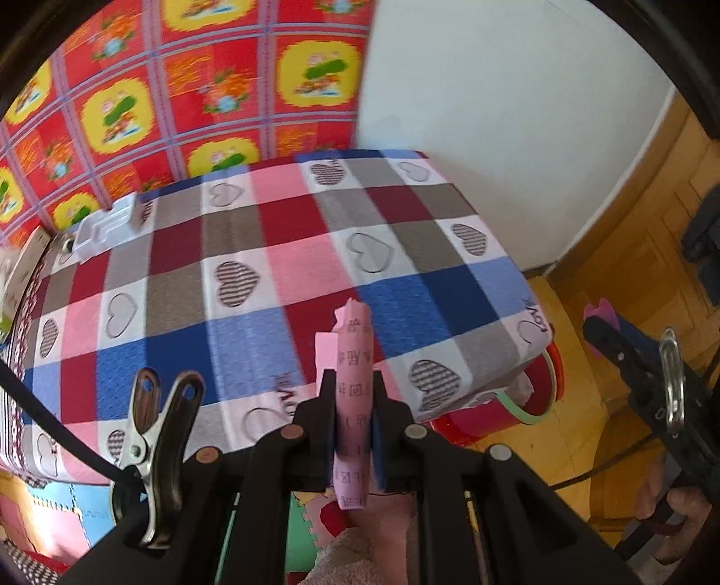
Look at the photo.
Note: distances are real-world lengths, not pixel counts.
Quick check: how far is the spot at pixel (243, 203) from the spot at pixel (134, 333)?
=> 209 mm
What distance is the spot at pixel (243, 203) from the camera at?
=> 323 mm
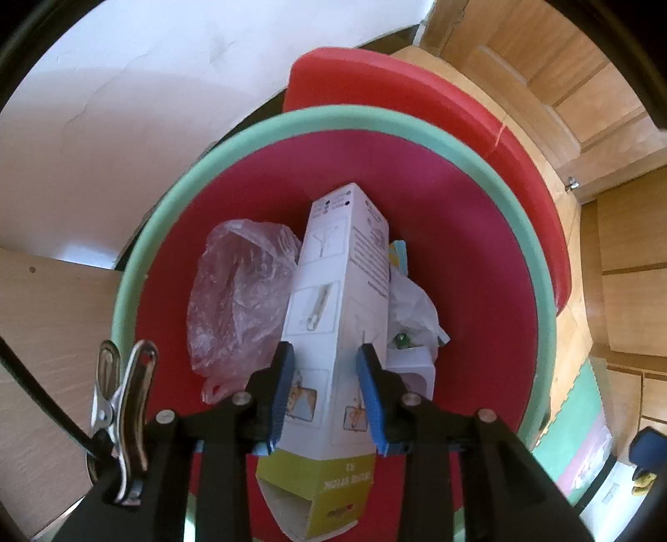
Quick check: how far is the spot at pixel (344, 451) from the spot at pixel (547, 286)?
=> 134 mm
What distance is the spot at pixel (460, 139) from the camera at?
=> 118 mm
